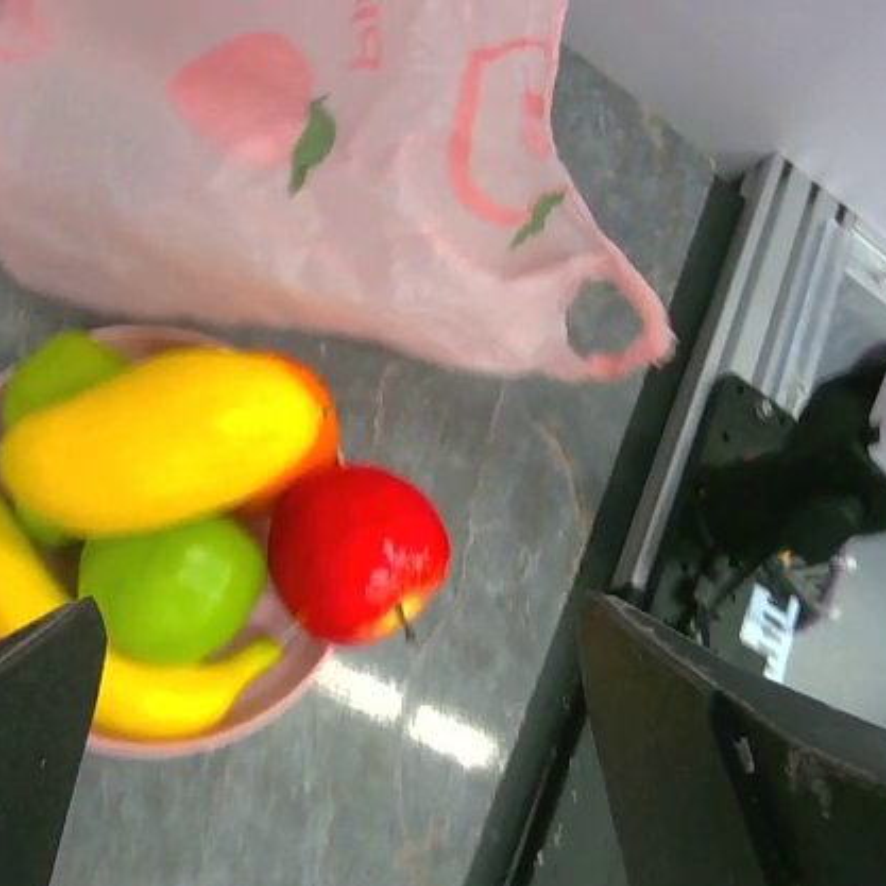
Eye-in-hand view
Prompt: If someone slid the pale-pink plastic bag located at x=332, y=164 over to the yellow mango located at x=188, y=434, would it travel up or down in the frame?
Response: down

Prompt: The yellow mango is fixed in place; which horizontal direction should the pale-pink plastic bag located at x=332, y=164 be shifted to reach it?
Response: left

Prompt: Would the fingertips overshoot the level of the pale-pink plastic bag located at x=332, y=164 were the gripper moved 130mm forward along its axis? Reply YES or NO.
Response: NO.

